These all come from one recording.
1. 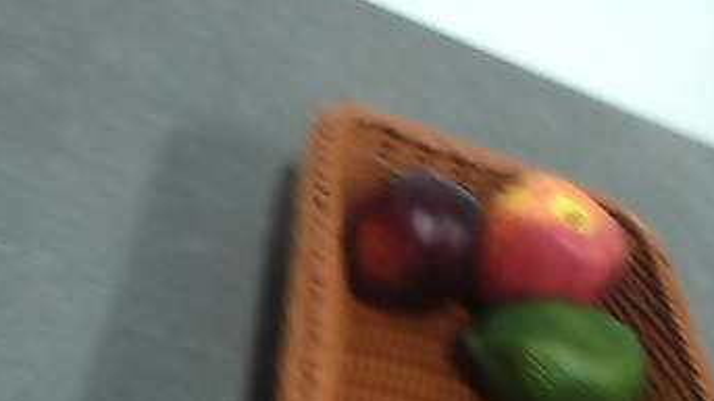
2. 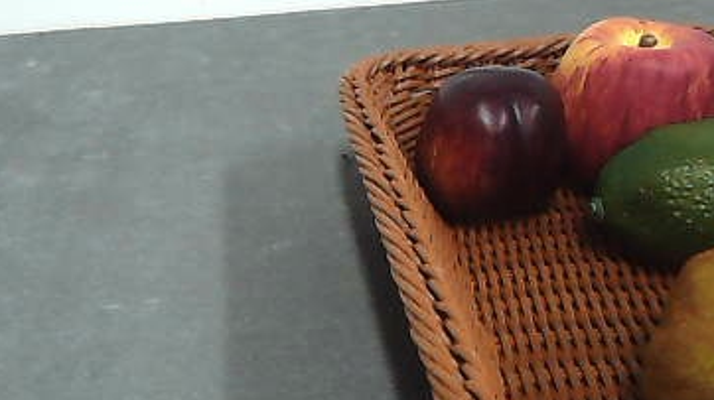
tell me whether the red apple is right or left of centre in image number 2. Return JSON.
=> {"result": "right"}
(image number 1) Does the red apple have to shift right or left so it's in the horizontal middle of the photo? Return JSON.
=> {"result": "left"}
